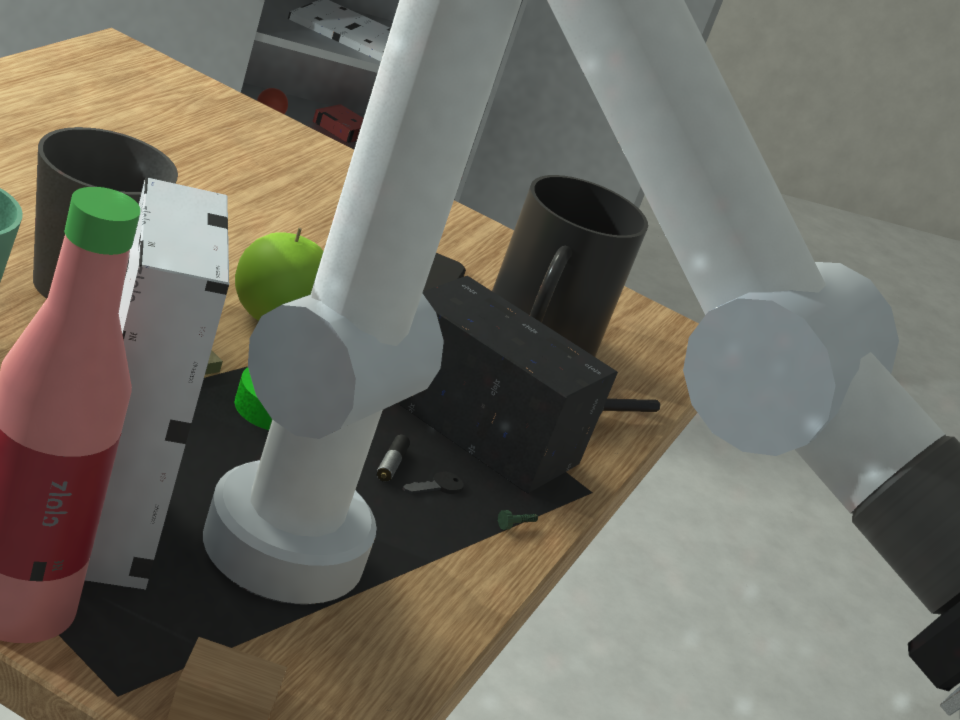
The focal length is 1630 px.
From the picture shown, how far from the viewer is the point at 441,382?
107.4cm

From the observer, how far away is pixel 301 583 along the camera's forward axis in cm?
87.9

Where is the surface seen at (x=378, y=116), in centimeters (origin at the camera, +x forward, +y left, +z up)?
(77.6, 4.8, 11.6)

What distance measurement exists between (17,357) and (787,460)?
232.8 centimetres

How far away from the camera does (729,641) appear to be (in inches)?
94.78

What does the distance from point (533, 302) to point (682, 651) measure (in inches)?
50.08

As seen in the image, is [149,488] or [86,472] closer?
[86,472]

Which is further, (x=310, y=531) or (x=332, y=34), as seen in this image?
(x=332, y=34)

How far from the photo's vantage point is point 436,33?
0.75 m

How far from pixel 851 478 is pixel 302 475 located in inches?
11.93

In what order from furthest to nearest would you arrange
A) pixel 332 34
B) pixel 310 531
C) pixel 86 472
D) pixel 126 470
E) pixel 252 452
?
pixel 332 34
pixel 252 452
pixel 310 531
pixel 126 470
pixel 86 472

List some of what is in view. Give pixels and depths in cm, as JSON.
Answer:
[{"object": "bolt", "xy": [510, 519], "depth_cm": 100.8}, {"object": "box", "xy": [161, 367], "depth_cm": 79.1}]

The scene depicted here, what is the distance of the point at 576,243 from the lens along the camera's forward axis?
116.3 centimetres

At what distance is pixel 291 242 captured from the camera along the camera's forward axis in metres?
1.11

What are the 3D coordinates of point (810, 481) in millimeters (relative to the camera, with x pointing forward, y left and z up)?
(2893, -585, -215)

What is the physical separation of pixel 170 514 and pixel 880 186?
3443 millimetres

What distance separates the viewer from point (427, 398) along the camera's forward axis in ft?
3.56

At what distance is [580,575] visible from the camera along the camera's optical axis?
243.1 cm
